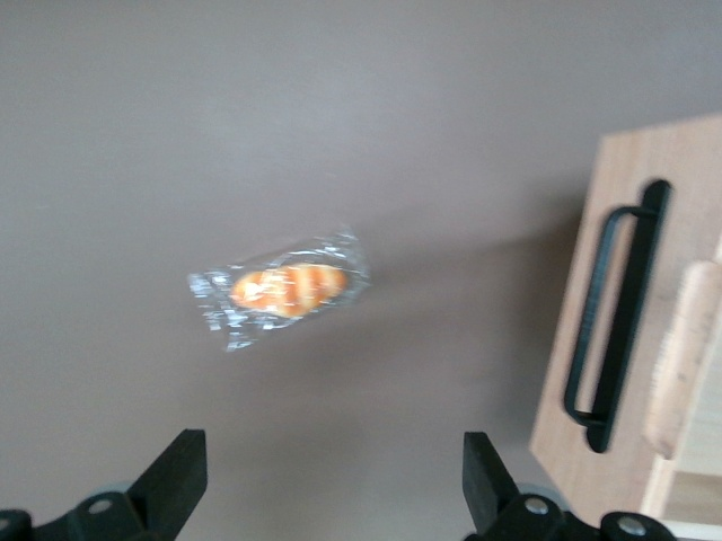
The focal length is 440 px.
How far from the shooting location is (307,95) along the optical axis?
49.0 cm

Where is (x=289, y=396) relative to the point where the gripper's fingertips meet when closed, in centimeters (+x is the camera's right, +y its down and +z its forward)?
(-8.3, 10.0, 39.2)

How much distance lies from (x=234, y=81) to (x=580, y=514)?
528 millimetres

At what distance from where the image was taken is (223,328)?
1.730 feet

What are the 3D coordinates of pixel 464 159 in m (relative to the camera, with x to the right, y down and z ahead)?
(0.119, -0.140, 0.521)

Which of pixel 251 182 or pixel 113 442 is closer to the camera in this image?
pixel 251 182

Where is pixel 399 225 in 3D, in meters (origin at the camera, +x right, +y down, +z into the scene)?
(0.043, -0.061, 0.529)

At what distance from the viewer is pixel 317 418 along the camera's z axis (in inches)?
22.25

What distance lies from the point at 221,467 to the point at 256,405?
0.098 meters

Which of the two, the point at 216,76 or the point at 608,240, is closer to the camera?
the point at 608,240

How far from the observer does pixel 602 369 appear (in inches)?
12.68

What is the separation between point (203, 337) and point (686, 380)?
0.473 m

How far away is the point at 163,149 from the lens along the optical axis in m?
0.487

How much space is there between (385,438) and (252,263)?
0.289 meters

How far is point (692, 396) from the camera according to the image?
0.265m

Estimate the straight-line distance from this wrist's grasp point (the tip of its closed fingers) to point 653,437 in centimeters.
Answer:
23.9

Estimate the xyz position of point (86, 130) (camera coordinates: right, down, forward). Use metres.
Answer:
(-0.305, -0.161, 0.476)

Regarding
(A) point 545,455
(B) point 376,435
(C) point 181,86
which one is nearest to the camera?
(A) point 545,455

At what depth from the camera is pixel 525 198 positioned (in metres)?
0.538

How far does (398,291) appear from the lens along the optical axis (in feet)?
1.786

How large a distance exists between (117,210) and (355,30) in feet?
1.100

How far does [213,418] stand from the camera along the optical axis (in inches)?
21.70

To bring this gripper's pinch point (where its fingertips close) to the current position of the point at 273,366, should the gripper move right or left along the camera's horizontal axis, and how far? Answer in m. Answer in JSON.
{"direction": "left", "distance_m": 0.101}

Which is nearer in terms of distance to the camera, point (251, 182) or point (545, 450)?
point (545, 450)

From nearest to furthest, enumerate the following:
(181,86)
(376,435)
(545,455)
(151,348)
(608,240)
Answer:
(608,240)
(545,455)
(181,86)
(151,348)
(376,435)

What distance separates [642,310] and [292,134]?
0.384m

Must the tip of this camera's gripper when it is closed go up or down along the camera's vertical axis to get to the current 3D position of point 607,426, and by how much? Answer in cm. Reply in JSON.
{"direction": "down", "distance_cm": 5.6}
